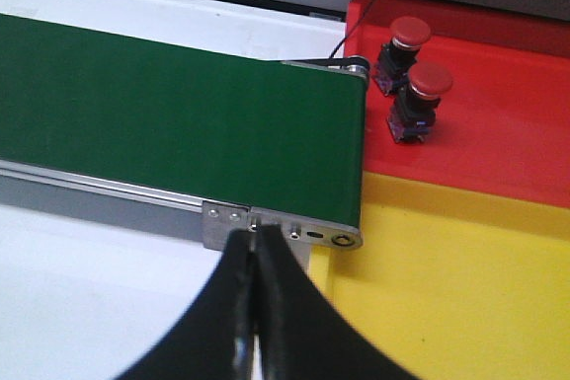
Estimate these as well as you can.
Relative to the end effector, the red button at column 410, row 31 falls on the right.
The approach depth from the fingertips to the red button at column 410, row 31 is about 366 millimetres.
